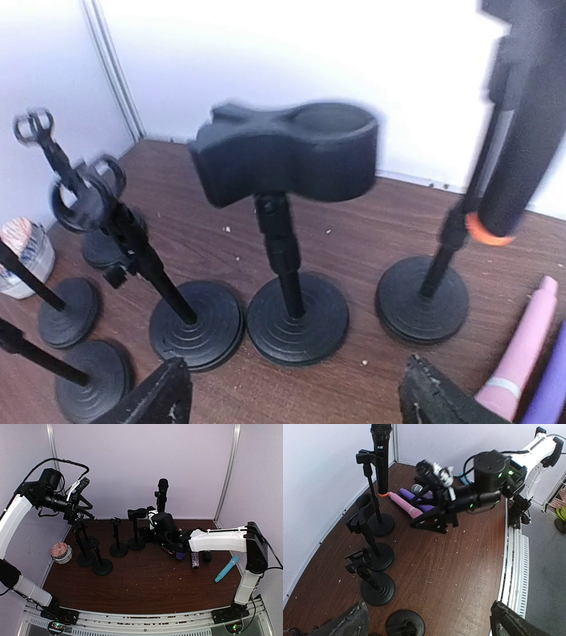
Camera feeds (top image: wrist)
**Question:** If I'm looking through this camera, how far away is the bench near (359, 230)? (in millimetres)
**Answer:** around 399mm

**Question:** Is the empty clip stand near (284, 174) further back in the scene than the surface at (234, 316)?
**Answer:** no

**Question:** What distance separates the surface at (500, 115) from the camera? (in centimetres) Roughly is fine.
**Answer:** around 14cm

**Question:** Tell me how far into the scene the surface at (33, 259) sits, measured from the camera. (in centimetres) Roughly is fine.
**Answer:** around 37cm

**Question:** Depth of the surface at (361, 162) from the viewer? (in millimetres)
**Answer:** around 142mm

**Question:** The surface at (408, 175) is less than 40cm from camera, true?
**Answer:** no

